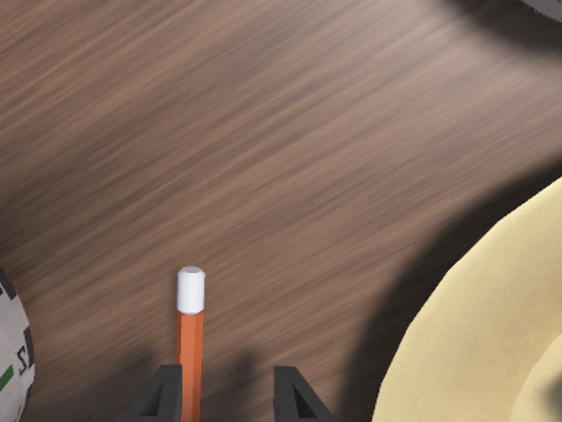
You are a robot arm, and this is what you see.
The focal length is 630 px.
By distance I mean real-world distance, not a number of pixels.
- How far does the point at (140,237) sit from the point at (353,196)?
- 0.057 m.
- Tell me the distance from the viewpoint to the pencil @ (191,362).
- 0.167 m.
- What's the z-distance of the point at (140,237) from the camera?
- 0.165 m.
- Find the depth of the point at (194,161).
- 0.161 m.
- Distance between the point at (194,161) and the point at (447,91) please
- 0.065 m.
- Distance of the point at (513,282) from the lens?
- 0.156 m.
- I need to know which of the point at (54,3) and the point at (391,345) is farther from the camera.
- The point at (391,345).
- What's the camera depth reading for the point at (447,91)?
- 0.158 m.
